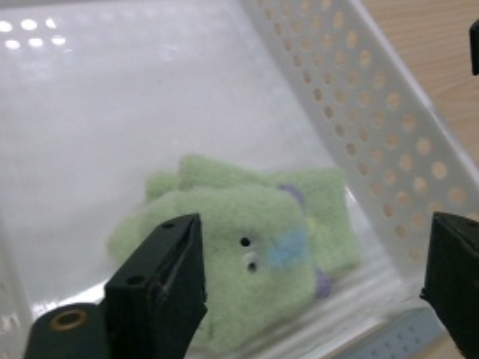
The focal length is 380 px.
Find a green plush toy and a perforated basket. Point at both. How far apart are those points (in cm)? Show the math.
Green plush toy: at (280, 243), depth ≈ 16.3 cm
Perforated basket: at (73, 92), depth ≈ 22.5 cm
Gap in the image plane ≈ 15.0 cm
Depth gap = 22.5 - 16.3 = 6.2 cm
Straight-line distance = √(gap in the image plane² + depth gap²) = √(15.0² + 6.2²) = 16.2 cm
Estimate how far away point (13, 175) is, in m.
0.195
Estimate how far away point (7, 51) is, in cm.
22.2
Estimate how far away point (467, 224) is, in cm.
9.0
